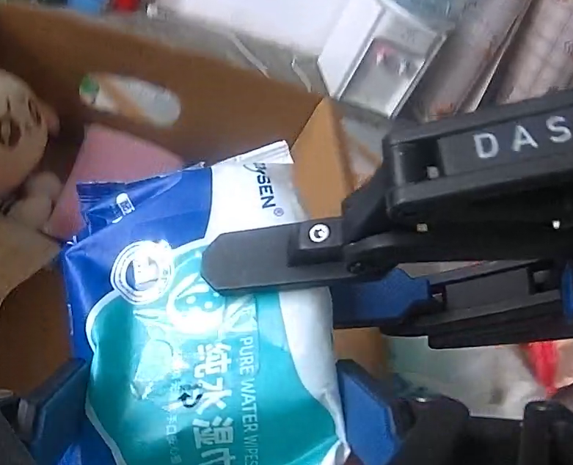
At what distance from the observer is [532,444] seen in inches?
3.20

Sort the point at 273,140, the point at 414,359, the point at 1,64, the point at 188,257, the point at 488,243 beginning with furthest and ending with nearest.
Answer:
the point at 273,140, the point at 1,64, the point at 414,359, the point at 188,257, the point at 488,243

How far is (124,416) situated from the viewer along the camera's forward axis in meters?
0.137

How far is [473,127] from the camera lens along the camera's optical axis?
0.374 ft

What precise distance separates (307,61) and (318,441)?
6.258 ft

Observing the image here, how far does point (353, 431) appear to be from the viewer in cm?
12.5

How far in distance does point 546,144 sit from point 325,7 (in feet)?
6.236

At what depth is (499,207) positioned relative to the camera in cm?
11.9

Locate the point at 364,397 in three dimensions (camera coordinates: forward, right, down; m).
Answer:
(0.122, 0.018, 0.037)

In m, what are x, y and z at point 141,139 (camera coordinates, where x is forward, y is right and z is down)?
(0.425, -0.114, -0.074)

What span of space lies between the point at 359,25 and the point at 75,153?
1517 mm

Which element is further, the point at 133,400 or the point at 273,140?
the point at 273,140

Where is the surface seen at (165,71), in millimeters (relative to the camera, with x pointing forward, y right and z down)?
(396, -89, -122)

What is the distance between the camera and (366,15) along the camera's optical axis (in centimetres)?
168.6

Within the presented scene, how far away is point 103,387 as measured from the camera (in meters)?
0.140

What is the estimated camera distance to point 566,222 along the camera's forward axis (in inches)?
4.82

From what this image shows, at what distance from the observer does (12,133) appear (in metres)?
0.323

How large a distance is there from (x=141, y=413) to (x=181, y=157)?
1.063 ft

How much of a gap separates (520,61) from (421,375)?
1.888 meters

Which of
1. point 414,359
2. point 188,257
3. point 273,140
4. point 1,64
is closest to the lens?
point 188,257

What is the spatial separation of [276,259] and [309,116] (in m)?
0.299

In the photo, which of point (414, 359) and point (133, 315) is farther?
point (414, 359)

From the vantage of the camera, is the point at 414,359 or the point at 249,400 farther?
the point at 414,359
